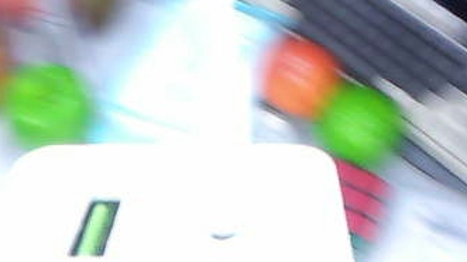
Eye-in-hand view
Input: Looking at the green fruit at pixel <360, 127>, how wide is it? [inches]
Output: 2.8 in
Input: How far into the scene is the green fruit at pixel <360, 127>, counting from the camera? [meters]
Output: 0.559 m
